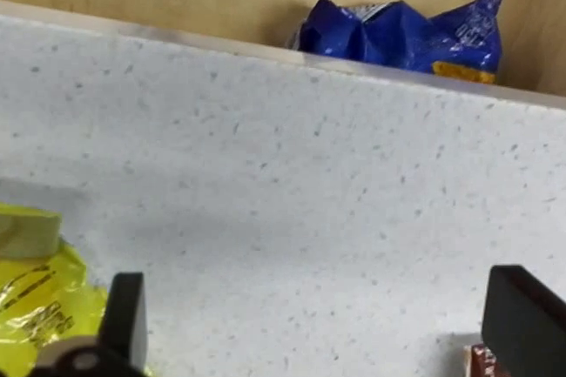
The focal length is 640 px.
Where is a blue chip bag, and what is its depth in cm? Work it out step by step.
Position in the image: (382, 35)
Opposite edges: (297, 33), (500, 36)
Size in the image = sqrt((500 - 297)**2 + (36 - 33)**2) = 203 px
Real size ~ 10.6 cm
Depth = focal length * real size / size in the image = 640 * 10.6 / 203 = 33.4 cm
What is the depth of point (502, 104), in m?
0.25
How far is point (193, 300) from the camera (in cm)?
28.2
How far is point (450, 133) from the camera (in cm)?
25.6
